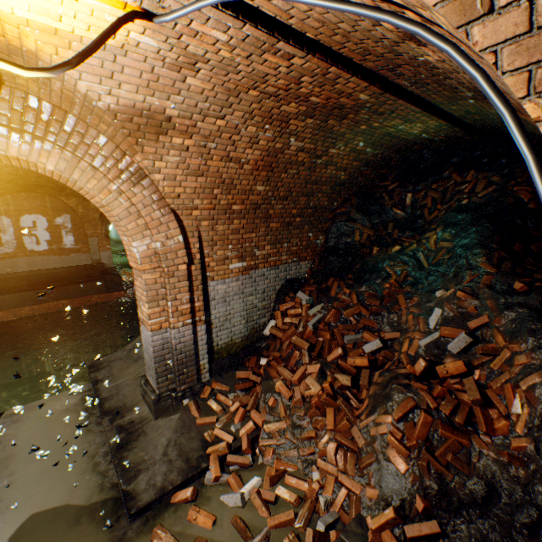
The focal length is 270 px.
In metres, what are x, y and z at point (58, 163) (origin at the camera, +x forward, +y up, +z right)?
(3.29, 1.31, -2.58)

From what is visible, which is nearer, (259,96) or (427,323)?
(259,96)

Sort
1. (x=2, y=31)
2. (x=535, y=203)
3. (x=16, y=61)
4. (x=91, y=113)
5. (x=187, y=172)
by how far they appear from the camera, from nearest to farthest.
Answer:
(x=2, y=31) → (x=16, y=61) → (x=91, y=113) → (x=187, y=172) → (x=535, y=203)

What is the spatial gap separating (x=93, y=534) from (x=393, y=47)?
18.4ft

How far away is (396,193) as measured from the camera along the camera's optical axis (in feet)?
20.9

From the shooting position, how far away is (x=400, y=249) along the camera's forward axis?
5254mm

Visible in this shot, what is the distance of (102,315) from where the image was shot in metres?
15.0

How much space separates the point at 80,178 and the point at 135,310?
14.3 metres

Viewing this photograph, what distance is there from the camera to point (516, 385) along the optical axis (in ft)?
9.24

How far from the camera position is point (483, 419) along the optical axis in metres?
2.94

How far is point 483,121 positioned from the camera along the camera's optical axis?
4.21 meters

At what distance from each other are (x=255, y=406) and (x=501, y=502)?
10.3 ft

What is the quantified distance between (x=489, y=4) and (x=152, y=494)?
484cm

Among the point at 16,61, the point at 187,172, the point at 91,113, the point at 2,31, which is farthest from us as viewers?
the point at 187,172

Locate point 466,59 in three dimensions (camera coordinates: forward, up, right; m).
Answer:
(1.17, 0.91, 0.84)

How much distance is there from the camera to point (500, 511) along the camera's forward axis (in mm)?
2475

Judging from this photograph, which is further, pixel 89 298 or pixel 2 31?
pixel 89 298

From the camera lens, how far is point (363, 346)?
177 inches

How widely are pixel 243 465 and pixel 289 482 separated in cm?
66

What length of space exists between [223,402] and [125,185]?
12.5 ft

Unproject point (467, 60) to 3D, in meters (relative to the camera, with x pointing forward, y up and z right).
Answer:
(1.16, 0.90, 0.84)

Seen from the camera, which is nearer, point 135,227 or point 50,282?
point 135,227

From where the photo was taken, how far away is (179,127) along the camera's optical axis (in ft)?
10.8
